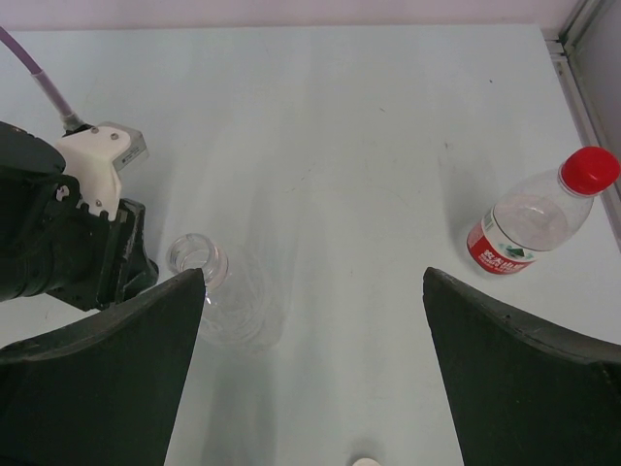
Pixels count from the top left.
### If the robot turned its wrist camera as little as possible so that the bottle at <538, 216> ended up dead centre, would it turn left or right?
right

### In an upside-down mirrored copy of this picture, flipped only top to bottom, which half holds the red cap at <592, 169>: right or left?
right

